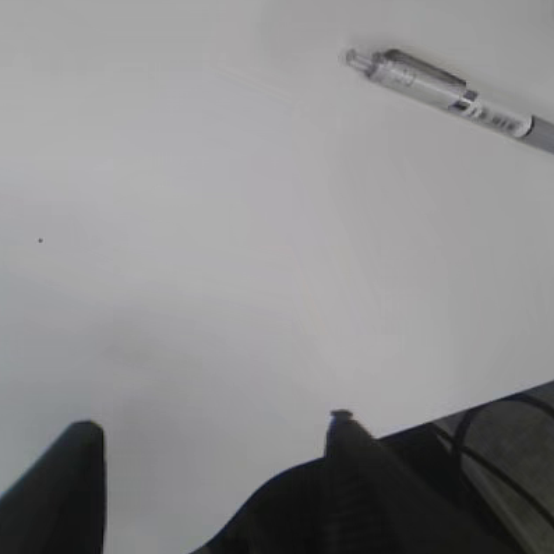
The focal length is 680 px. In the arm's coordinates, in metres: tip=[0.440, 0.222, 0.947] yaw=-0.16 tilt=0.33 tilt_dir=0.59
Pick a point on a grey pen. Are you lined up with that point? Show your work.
Grey pen: pixel (399, 71)
Where the gripper would land: (108, 304)
Offset right in the picture ≈ 0.127 m
Offset up in the picture ≈ 0.099 m
Picture right, in the arm's axes = (cos(yaw), sin(yaw)) = (cos(-0.16), sin(-0.16)) = (0.987, -0.159)
Picture up, in the arm's axes = (-sin(yaw), cos(yaw)) = (0.159, 0.987)
Move = offset right · picture right + offset up · picture up = 0.127 · (0.987, -0.159) + 0.099 · (0.159, 0.987) = (0.141, 0.078) m
Target = tip + move = (0.440, 0.222) + (0.141, 0.078) = (0.581, 0.300) m
Distance to move = √(0.141² + 0.078²) = 0.161 m
Lined up (within 0.02 m)? 0.161 ≥ 0.02, so no
